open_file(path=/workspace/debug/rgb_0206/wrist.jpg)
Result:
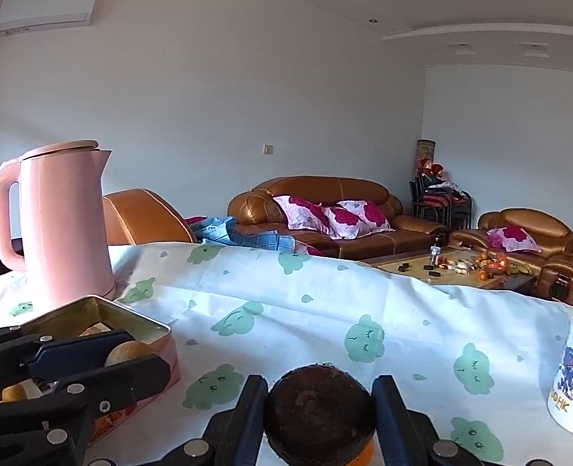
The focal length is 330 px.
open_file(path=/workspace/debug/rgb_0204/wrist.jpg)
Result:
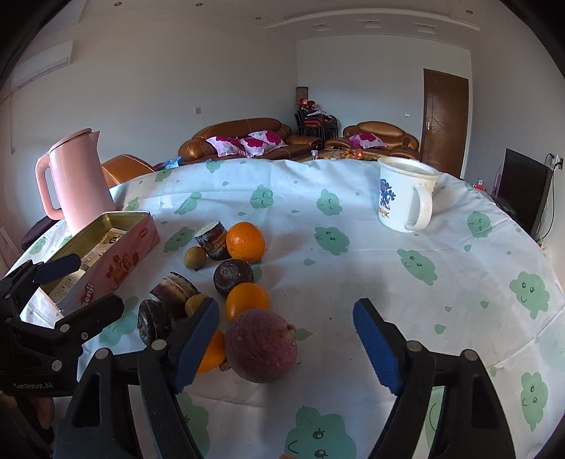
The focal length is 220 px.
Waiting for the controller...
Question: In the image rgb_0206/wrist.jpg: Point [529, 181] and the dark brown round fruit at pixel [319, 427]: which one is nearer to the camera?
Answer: Comparing how far point [529, 181] and the dark brown round fruit at pixel [319, 427] are from the camera, the nearer is the dark brown round fruit at pixel [319, 427].

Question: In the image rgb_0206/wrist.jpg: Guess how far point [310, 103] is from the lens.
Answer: The camera is separated from point [310, 103] by 3.22m.

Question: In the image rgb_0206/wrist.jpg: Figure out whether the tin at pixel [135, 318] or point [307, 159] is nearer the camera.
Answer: Point [307, 159] and the tin at pixel [135, 318] differ in depth, and the closer of them is the tin at pixel [135, 318].

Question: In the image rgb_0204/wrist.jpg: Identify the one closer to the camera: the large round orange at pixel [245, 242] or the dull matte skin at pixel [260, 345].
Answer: Depth-wise, of the large round orange at pixel [245, 242] and the dull matte skin at pixel [260, 345], the nearer is the dull matte skin.

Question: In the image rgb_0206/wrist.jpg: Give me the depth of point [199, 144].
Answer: Seen from the camera, point [199, 144] lies at a depth of 2.64m.

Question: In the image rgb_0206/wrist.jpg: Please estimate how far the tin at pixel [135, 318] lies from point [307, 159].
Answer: Taking depth into account, the tin at pixel [135, 318] and point [307, 159] are 3.14m apart.

